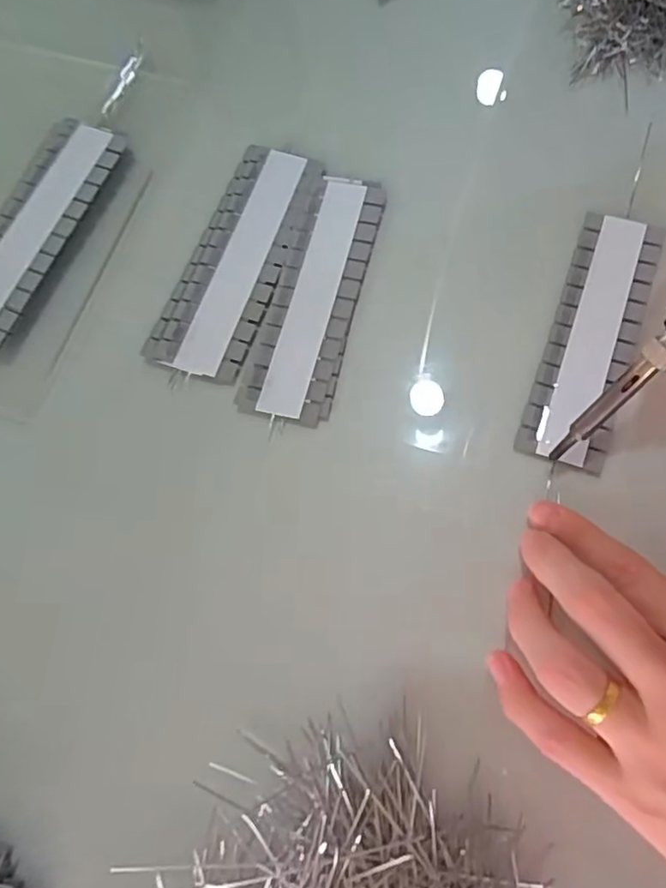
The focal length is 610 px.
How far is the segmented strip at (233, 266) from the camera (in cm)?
30.0
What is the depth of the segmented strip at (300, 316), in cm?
29.3
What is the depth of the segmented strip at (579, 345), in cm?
28.1
